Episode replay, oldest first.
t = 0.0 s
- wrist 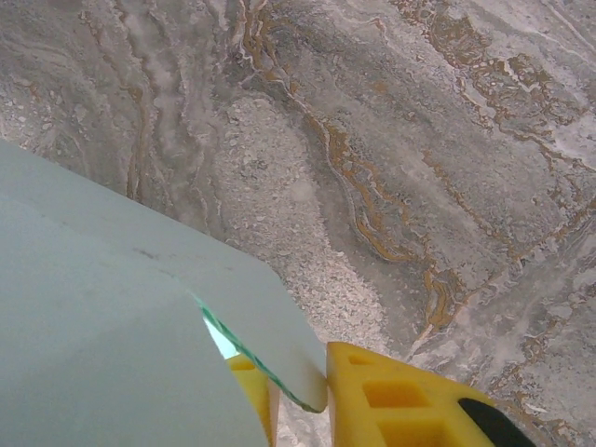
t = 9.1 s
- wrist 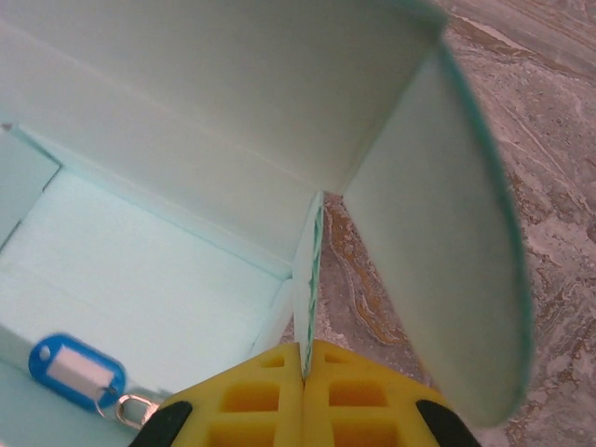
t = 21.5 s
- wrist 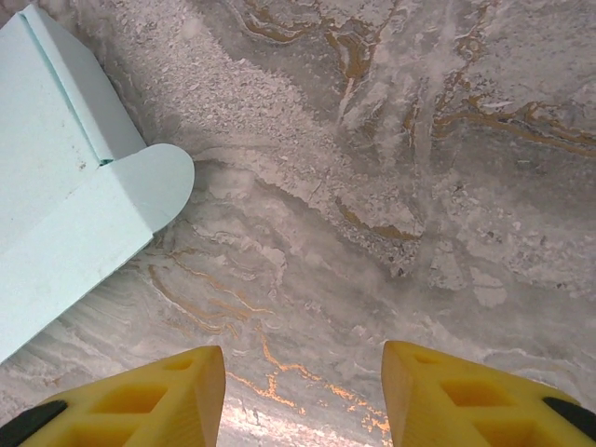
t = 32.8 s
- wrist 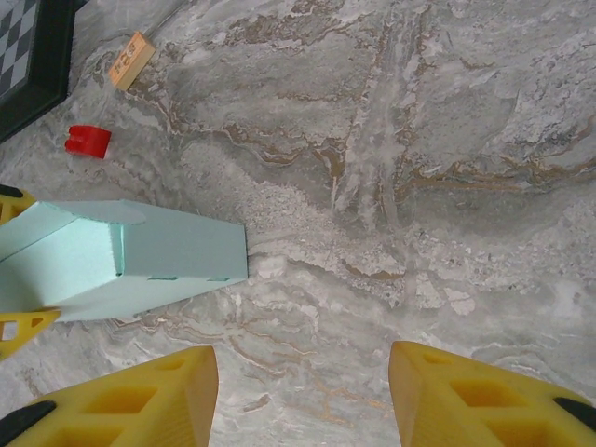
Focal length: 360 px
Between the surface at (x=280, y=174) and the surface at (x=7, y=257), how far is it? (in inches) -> 7.3
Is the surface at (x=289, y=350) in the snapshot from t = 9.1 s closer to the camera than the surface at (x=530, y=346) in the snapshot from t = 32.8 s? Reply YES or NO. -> YES
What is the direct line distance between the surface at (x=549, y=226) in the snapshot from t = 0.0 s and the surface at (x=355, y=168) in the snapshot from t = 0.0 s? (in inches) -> 4.2
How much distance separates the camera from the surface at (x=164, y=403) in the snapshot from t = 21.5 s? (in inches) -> 2.5
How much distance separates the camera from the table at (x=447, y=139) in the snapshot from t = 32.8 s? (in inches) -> 8.3
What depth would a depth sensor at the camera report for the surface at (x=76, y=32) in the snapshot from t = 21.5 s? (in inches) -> 8.8
